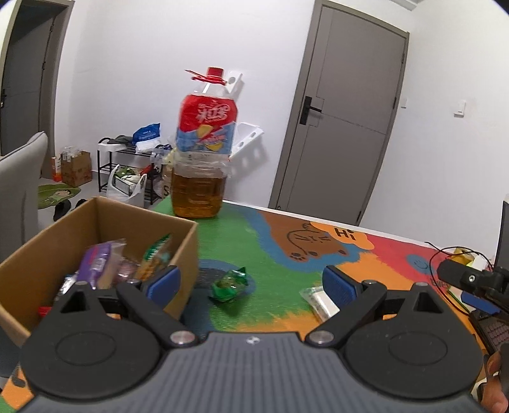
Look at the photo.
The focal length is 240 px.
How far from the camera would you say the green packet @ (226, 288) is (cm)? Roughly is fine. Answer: 27
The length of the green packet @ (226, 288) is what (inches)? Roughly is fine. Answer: 2
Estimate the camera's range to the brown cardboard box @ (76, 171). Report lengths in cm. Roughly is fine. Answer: 185
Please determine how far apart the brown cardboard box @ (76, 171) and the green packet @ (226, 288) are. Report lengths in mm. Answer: 2378
